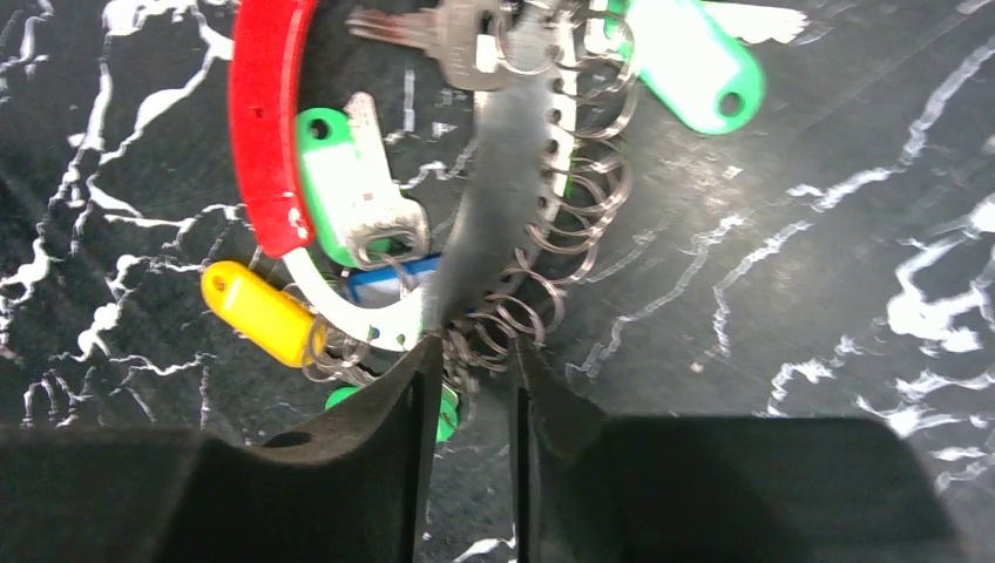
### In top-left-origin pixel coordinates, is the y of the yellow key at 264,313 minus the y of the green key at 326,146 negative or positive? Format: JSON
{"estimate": "positive"}

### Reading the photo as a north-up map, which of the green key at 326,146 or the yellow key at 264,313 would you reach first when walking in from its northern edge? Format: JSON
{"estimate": "the green key"}

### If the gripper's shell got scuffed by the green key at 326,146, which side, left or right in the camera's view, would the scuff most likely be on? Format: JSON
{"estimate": "left"}

